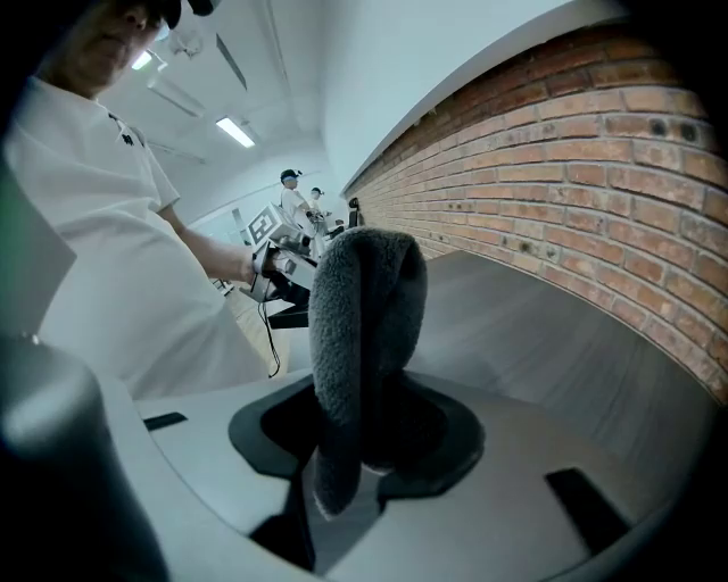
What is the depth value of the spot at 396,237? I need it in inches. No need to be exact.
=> 3 inches or so.
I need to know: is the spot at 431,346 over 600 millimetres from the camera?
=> No
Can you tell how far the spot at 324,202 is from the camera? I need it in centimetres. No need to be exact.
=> Looks like 377 centimetres.
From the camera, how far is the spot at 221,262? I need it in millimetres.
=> Close to 302 millimetres.
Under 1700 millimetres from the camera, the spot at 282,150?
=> No
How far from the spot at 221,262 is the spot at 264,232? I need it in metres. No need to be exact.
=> Approximately 0.16 metres.
